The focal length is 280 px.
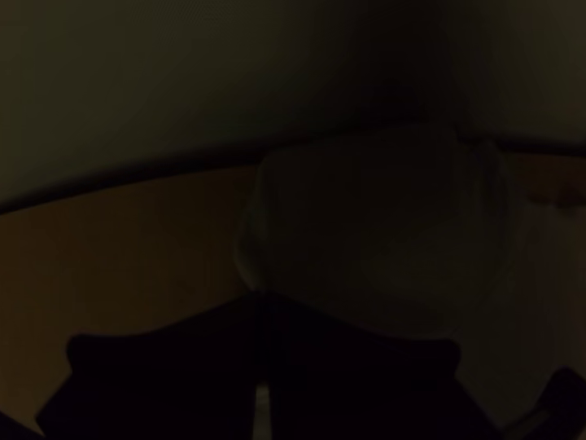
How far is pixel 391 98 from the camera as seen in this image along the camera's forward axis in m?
0.17

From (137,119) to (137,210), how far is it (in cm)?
5.6

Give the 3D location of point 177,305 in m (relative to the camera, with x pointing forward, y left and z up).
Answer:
(0.134, 0.060, -0.045)

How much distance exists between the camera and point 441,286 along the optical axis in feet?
0.43

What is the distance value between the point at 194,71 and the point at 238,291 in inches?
4.42

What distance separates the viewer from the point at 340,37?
4.68 inches

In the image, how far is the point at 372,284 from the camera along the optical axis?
12.6 centimetres

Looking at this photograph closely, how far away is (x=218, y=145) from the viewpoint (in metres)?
0.18

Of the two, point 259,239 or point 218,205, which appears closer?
point 259,239

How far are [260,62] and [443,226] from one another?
12.9 centimetres

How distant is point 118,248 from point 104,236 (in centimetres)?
1.5

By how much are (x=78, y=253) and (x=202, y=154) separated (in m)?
0.11

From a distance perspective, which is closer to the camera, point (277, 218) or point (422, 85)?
point (277, 218)

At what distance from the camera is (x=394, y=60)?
138mm

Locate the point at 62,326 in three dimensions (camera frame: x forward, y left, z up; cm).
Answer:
(12.0, 14.0, -6.7)

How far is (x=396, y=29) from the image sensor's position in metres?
0.12

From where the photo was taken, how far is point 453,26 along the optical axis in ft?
0.37

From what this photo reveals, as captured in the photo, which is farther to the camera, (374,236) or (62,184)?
(62,184)

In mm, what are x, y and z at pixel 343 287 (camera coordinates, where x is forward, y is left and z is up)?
(125, -24, -30)

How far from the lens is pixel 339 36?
4.64 inches

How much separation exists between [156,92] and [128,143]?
0.152 feet
